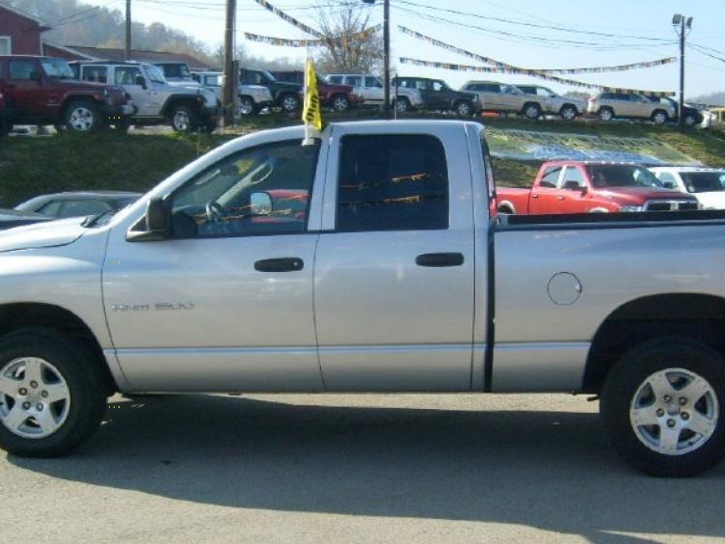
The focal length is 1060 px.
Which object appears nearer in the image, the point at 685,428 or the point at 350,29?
the point at 685,428

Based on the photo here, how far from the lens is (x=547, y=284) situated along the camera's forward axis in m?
5.96

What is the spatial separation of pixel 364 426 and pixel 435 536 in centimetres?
220

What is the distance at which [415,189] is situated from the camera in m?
6.23

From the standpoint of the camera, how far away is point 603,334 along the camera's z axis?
20.2ft

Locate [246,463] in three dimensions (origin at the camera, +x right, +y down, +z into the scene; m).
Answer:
(-0.71, 1.17, 6.44)

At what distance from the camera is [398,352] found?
20.0 ft

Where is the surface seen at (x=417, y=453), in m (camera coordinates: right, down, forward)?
(0.35, 1.15, 6.63)

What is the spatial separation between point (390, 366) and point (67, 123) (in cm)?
2109

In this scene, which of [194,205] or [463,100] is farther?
[463,100]

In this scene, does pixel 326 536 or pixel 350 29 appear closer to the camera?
pixel 326 536

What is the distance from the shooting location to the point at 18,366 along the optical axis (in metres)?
6.39

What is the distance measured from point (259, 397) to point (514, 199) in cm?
1308

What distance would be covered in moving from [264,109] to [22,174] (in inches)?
568

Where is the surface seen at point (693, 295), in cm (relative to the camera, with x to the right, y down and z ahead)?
(190, 14, 599)

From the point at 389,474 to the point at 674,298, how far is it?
1952 mm

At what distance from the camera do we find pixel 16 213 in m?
13.0

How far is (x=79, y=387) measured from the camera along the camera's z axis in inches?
249

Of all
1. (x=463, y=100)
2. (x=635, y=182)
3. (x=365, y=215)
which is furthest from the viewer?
(x=463, y=100)

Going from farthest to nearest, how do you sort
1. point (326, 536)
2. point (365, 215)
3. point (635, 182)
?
point (635, 182) → point (365, 215) → point (326, 536)

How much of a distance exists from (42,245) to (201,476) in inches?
66.1

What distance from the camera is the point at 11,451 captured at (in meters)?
6.45

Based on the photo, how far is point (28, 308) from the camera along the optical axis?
21.2 ft
